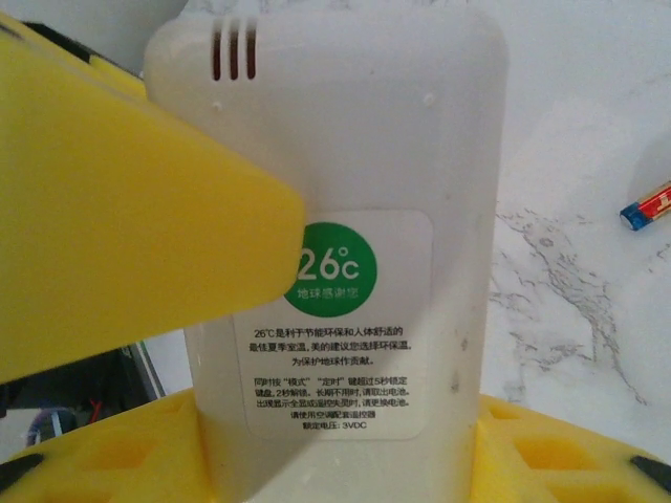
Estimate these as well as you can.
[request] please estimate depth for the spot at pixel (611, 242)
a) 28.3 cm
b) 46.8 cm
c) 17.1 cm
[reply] c
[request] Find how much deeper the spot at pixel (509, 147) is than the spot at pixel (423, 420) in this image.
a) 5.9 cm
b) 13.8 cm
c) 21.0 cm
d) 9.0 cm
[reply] b
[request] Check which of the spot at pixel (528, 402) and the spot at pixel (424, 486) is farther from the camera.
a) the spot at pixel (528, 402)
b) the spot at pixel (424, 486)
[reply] a
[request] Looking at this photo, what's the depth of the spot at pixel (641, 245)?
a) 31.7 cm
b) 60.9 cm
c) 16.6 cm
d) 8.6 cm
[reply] c
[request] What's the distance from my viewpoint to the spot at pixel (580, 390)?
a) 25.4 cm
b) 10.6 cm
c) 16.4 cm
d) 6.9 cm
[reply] c
